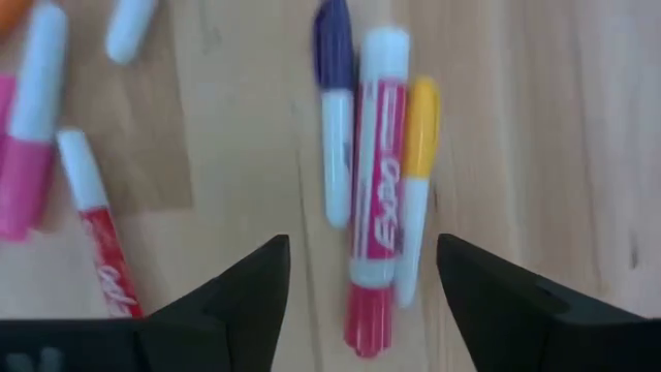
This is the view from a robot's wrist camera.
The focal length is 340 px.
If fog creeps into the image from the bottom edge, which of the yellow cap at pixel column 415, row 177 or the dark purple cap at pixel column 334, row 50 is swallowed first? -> the yellow cap
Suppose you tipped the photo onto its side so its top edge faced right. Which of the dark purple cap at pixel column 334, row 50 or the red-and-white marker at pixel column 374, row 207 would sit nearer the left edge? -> the red-and-white marker
